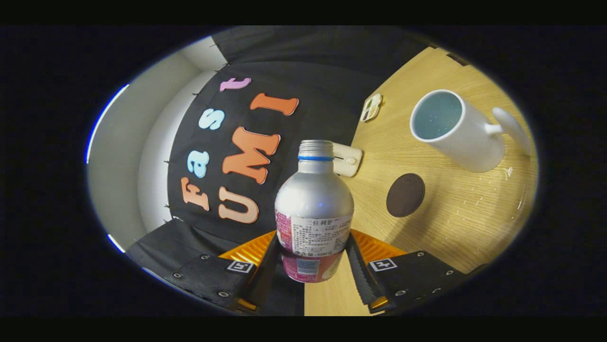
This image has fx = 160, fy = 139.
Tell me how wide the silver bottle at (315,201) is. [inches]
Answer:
2.3 inches.
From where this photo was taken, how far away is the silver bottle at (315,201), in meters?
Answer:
0.102 meters.
